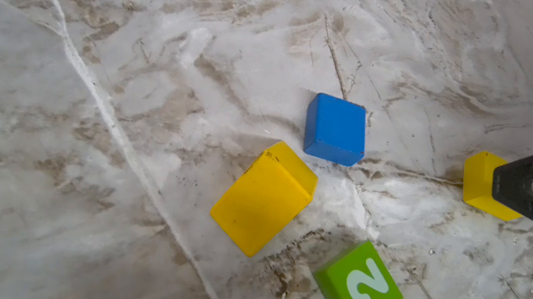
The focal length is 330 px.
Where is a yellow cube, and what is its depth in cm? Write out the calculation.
Pixel: (267, 197)
Edges: (242, 174), (288, 222)
Apparent size = √((288 − 242)² + (222 − 174)²) = 66 px
Actual size ≈ 2.9 cm
Depth = focal length × actual size ÷ apparent size = 330 × 2.9 ÷ 66 = 14.5 cm
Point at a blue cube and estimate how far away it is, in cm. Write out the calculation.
Pixel: (335, 124)
Edges: (327, 159), (345, 100)
Apparent size = √((345 − 327)² + (159 − 100)²) = 62 px
Actual size ≈ 3.3 cm
Depth = focal length × actual size ÷ apparent size = 330 × 3.3 ÷ 62 = 17.6 cm
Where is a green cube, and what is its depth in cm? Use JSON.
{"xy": [361, 292], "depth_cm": 15.3}
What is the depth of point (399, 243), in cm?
18.4
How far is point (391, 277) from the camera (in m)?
0.16
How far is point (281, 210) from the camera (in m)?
0.15
